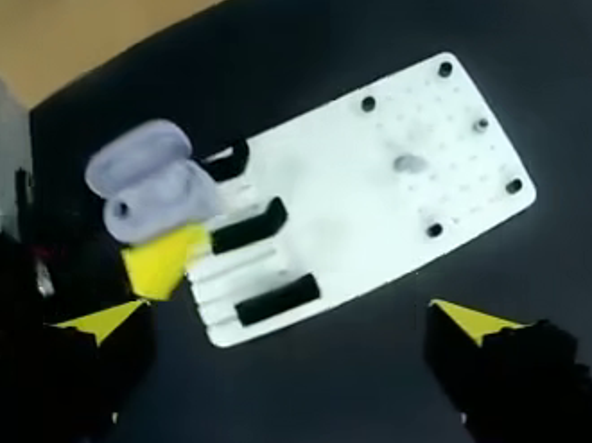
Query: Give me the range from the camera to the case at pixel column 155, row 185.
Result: Looks like 6.1 inches.
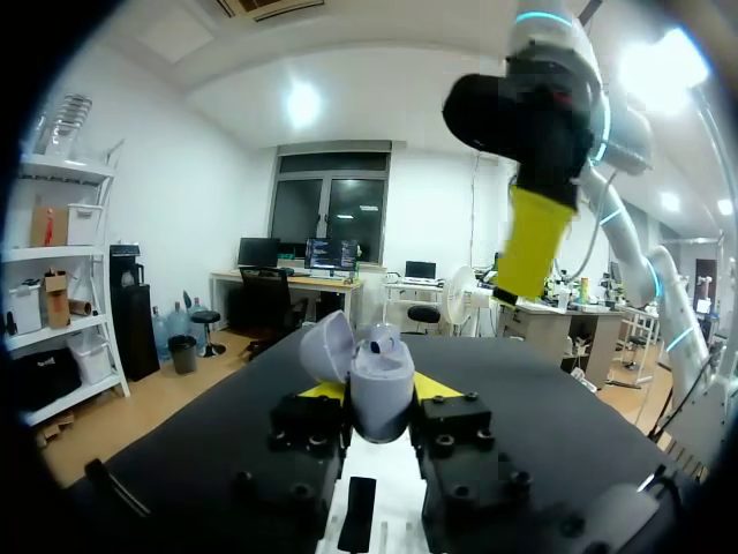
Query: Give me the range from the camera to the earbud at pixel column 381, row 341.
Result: Looks like 3.9 inches.
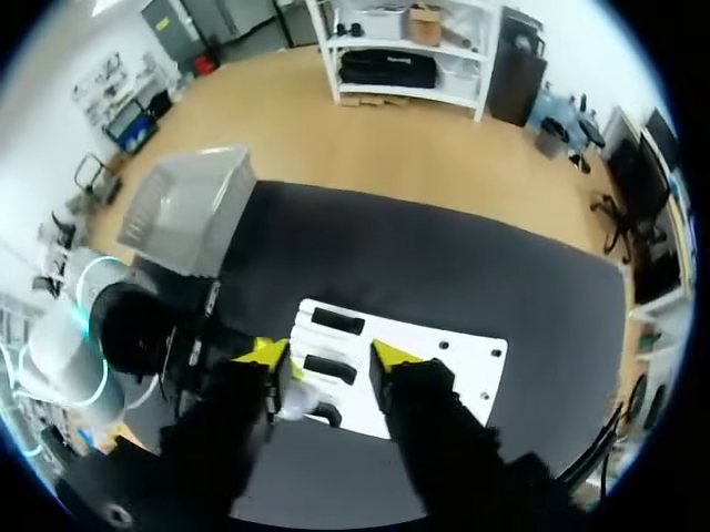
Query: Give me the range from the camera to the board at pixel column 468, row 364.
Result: Looks like 9.8 inches.
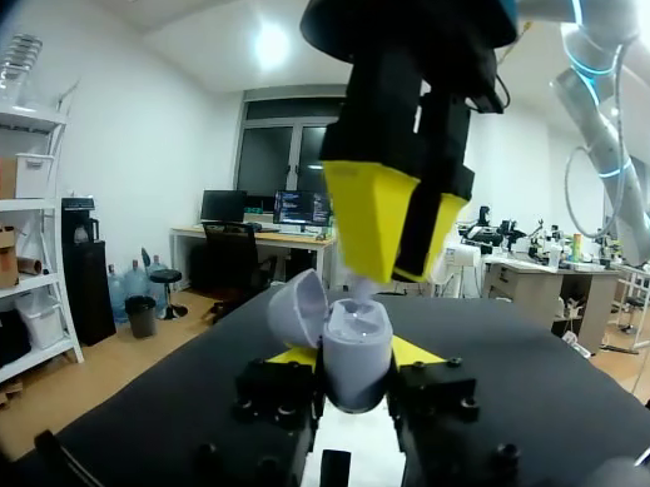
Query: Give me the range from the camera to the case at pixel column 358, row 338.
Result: Looks like 3.3 inches.
